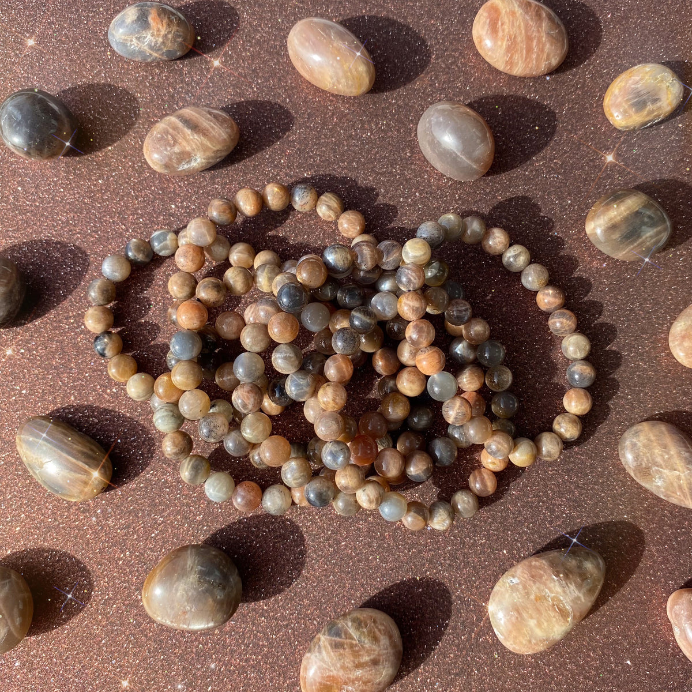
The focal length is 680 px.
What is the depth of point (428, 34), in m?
0.22
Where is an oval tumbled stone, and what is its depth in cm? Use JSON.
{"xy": [544, 598], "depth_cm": 19.8}
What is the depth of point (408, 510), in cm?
20.7
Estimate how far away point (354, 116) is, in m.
0.23
